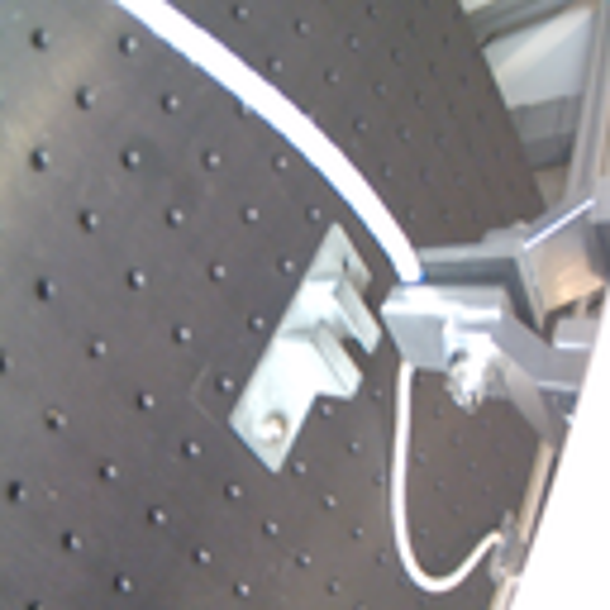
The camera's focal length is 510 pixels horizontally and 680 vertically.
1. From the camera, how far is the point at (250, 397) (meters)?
0.223 m
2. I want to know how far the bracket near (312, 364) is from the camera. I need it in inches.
8.9 in
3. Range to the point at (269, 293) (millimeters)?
231 mm
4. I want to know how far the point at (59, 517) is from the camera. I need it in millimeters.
173 mm
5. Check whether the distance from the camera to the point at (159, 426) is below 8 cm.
no
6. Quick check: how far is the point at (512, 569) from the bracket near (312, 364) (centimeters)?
24.7 cm
